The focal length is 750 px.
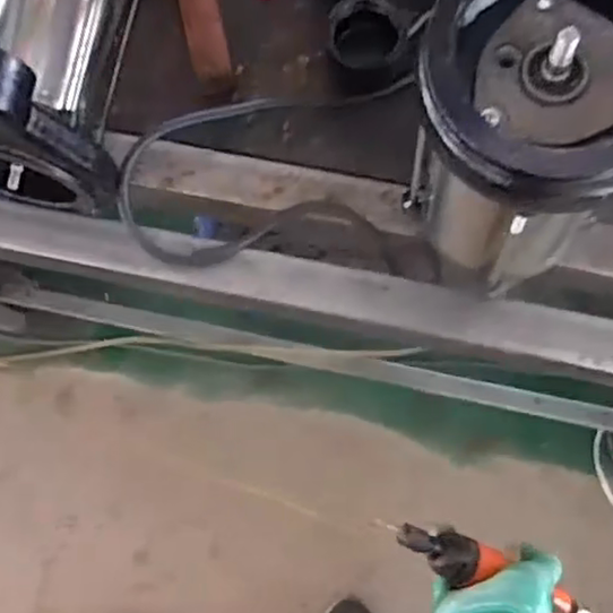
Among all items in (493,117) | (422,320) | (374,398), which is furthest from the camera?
(374,398)

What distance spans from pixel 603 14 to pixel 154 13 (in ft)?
1.168

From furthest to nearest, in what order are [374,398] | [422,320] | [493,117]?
1. [374,398]
2. [422,320]
3. [493,117]

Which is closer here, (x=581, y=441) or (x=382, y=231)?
(x=382, y=231)

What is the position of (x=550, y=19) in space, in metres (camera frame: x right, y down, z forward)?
(0.102, -0.118, 0.338)

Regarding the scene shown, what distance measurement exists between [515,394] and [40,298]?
756mm

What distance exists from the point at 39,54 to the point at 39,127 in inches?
3.49

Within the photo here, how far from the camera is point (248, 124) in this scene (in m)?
0.569

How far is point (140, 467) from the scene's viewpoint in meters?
1.268

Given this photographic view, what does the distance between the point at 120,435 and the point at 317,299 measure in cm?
82.6

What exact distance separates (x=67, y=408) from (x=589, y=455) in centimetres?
89.0

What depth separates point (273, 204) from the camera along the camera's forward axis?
0.553 meters

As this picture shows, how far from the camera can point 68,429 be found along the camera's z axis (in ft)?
4.212

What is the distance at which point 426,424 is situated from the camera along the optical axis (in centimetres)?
123.5

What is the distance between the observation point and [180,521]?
1.262 m

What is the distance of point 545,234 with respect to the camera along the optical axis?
1.451 feet

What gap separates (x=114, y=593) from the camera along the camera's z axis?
124.5cm

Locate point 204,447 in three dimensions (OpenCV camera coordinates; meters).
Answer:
(-0.176, 0.245, 1.266)

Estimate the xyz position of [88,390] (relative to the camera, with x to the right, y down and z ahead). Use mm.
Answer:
(-376, 149, 1276)

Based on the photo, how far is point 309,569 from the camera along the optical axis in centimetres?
122.0

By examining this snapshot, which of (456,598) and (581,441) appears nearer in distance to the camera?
(456,598)

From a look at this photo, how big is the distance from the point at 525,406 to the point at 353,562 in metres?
0.376

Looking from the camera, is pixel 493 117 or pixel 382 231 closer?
pixel 493 117
